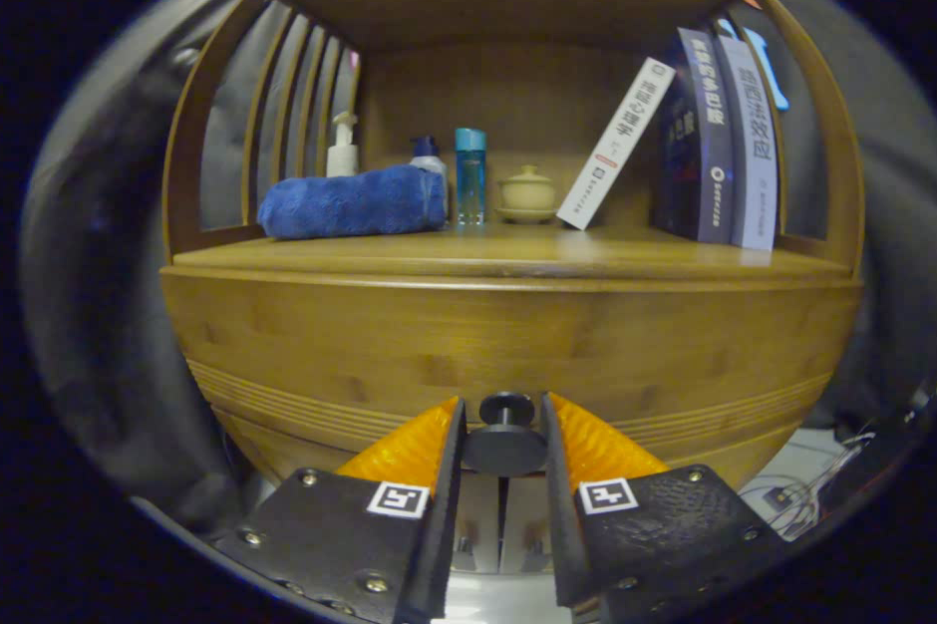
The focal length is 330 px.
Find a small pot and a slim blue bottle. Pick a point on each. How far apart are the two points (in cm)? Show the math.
Small pot: at (525, 188), depth ≈ 37.6 cm
Slim blue bottle: at (468, 139), depth ≈ 37.4 cm
Difference across the image ≈ 10.5 cm
Depth difference = 37.6 - 37.4 = 0.2 cm
Total distance = √(difference across the image² + depth difference²) = √(10.5² + 0.2²) = 10.5 cm
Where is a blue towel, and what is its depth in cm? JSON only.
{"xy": [380, 201], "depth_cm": 25.0}
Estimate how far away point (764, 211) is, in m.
0.210
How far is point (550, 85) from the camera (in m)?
0.428
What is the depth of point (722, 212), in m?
0.242
